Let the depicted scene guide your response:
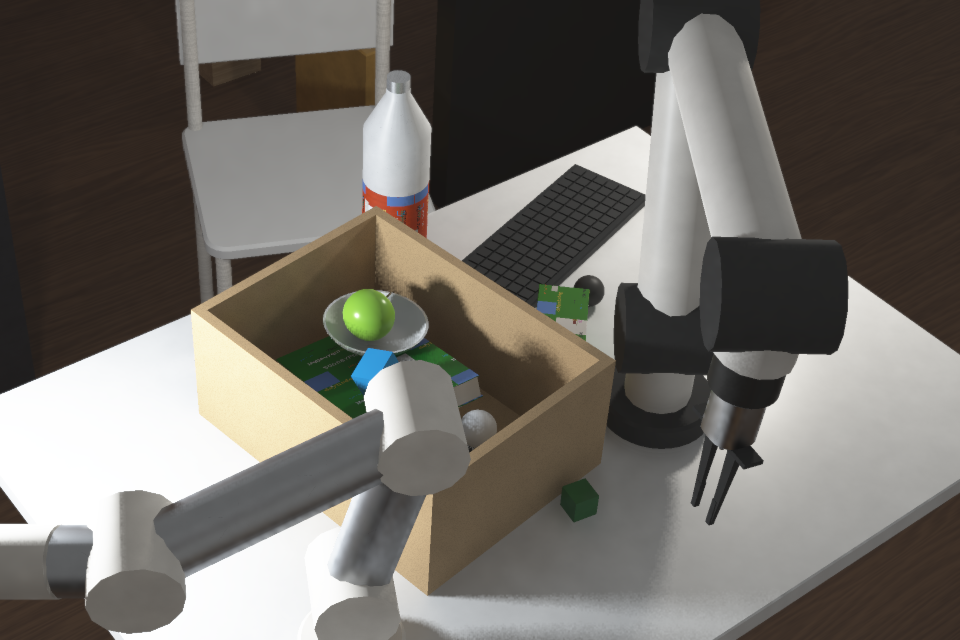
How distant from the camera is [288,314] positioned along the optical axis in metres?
2.057

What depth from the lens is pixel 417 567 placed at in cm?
183.3

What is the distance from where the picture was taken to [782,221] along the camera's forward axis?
1.591 m

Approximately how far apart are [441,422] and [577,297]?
2.152ft

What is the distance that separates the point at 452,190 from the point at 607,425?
1.860 meters

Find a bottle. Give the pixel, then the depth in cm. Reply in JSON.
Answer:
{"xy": [397, 156], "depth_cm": 210.4}

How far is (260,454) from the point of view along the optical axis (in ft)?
6.486

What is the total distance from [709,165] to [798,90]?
2817 millimetres

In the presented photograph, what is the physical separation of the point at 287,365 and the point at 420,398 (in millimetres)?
517

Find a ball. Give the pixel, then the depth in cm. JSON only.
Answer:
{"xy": [478, 427], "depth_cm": 188.9}

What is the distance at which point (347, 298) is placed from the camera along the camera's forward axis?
80.44 inches

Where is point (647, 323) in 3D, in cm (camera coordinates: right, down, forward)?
(19.8, 0.4, 194.9)

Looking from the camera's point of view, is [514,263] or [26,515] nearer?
[26,515]

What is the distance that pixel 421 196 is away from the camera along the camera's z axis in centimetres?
216.6

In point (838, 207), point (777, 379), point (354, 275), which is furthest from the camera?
point (838, 207)

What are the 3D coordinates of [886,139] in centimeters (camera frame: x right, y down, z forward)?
(104.1, -46.2, 422.5)

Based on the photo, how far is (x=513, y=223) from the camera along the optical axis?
2.345 meters

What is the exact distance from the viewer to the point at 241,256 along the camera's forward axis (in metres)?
3.029

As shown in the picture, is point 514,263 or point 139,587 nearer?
point 139,587
